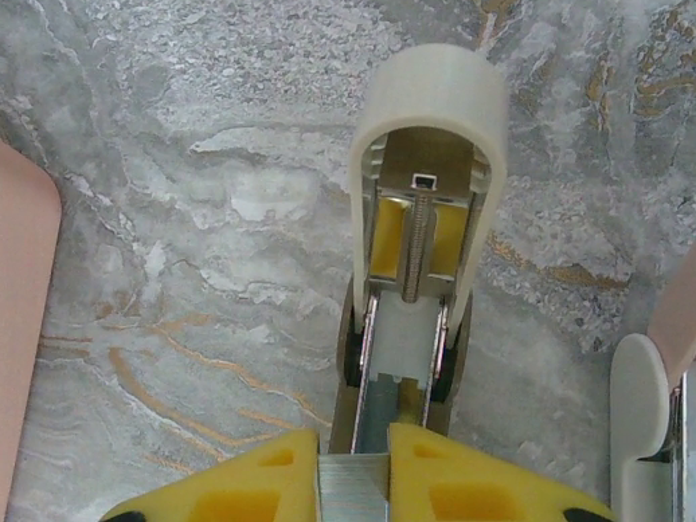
Operator: Camera-to-spot at [437, 388] range?
[A] 6 centimeters
[B] 11 centimeters
Robot: B
Operator: closest to cam between the spot at [359, 254] and the stapler at [426, 109]?
[A] the stapler at [426, 109]
[B] the spot at [359, 254]
Robot: A
Operator: Is the spot at [512, 259] less than 30 centimeters from the camera?
[A] Yes
[B] No
Robot: A
Operator: camera to the spot at [277, 63] distance pls
[A] 7 centimeters
[B] 29 centimeters
[C] 4 centimeters
[D] 15 centimeters
Robot: D
